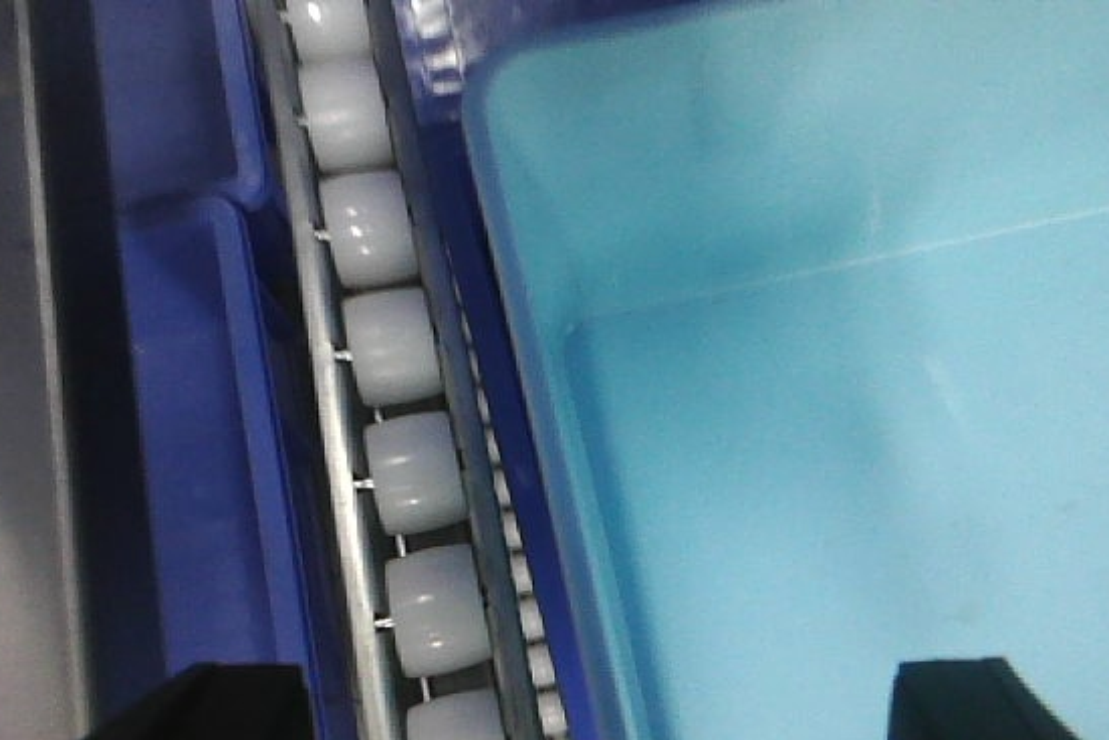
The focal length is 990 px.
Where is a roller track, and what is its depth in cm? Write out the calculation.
Location: (404, 464)
Edges: (329, 497), (496, 469)
Apparent span = √((496 − 329)² + (497 − 469)²) = 169 px
Actual span ≈ 4.5 cm
Depth = focal length × actual span / apparent span = 990 × 4.5 / 169 = 26.4 cm
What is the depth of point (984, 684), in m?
0.098
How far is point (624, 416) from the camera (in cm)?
26.8
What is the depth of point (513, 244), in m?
0.201
